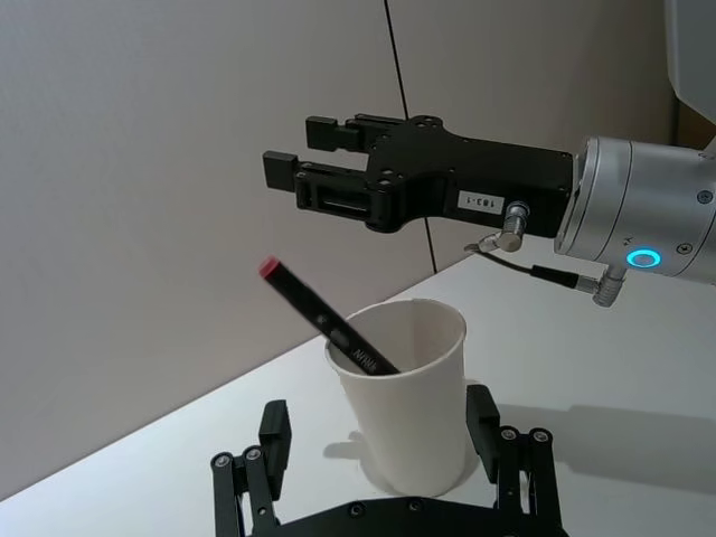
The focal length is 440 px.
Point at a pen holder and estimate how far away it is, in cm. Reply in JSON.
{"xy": [408, 411], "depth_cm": 25.1}
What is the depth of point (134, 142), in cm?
38.2
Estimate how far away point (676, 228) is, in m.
0.182
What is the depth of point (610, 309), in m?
0.440
